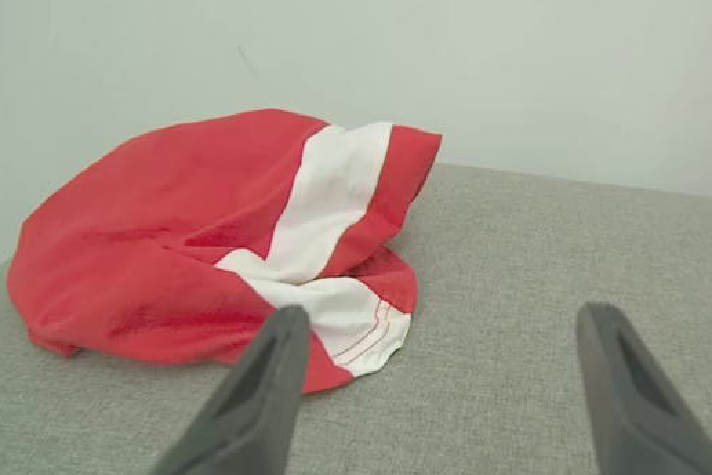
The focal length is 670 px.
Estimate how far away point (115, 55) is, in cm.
63.9
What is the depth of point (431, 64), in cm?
60.0
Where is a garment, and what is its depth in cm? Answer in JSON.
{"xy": [229, 221], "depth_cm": 29.9}
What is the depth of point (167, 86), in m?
0.646
